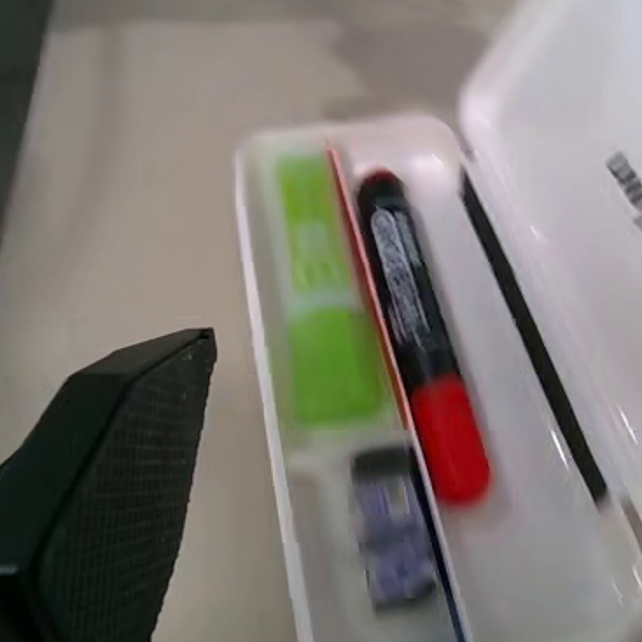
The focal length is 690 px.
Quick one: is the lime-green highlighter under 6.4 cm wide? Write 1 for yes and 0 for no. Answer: 1
